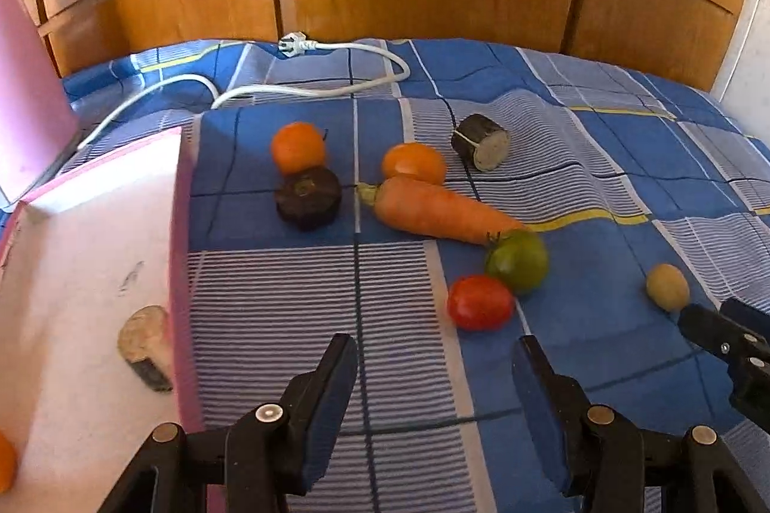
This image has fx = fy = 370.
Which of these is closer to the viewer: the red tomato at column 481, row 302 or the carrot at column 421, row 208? The red tomato
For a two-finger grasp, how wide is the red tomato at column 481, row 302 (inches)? Around 1.2 in
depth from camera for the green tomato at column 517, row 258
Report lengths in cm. Around 17.2 cm
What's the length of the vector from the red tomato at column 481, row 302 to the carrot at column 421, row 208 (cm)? Around 6.2 cm
